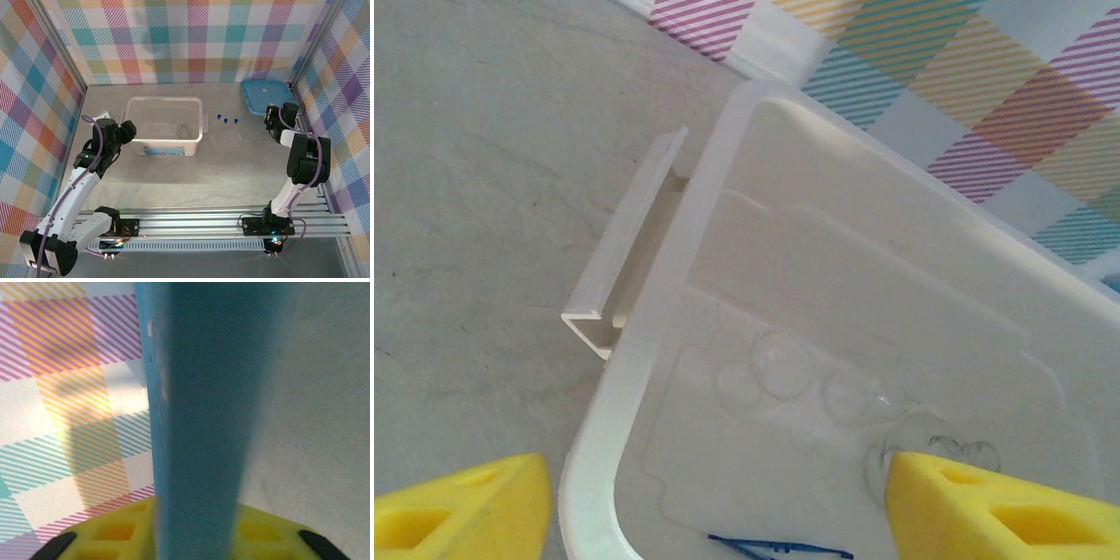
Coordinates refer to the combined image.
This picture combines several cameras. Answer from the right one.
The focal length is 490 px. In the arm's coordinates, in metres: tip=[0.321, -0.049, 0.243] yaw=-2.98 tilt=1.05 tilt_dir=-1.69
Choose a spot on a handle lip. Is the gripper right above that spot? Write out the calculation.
Handle lip: pixel (627, 250)
Spot straight below the gripper: (539, 545)
Error right in the picture: about -0.011 m (measured in the arm's xy plane; from this camera angle, the point appears right of the landing spot)
Error up in the picture: about 0.082 m
Picture right, in the arm's axes = (cos(yaw), sin(yaw)) = (cos(-2.98), sin(-2.98)) = (-0.987, -0.161)
Picture up, in the arm's axes = (-sin(yaw), cos(yaw)) = (0.161, -0.987)
Move = error right * picture right + error up * picture up = -0.011 * (-0.987, -0.161) + 0.082 * (0.161, -0.987) = (0.024, -0.079) m
Target = tip + move = (0.321, -0.049) + (0.024, -0.079) = (0.345, -0.128) m
Distance to move = sqrt(0.024^2 + (-0.079)^2) = 0.083 m
Lined up (within 0.02 m)? 0.083 >= 0.02, so no
